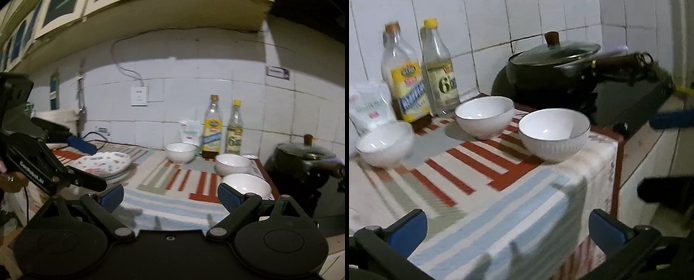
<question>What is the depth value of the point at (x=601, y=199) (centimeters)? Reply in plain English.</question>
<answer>Somewhere near 48.8 centimeters.</answer>
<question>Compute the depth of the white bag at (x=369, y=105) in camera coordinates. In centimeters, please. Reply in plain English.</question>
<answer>52.5 centimeters, roughly.</answer>
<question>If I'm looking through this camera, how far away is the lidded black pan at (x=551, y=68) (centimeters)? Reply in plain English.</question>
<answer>It's about 61.7 centimeters away.</answer>
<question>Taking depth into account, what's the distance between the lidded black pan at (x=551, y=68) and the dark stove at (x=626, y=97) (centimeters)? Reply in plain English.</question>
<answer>Around 30.6 centimeters.</answer>
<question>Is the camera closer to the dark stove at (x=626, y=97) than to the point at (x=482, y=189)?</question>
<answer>No</answer>
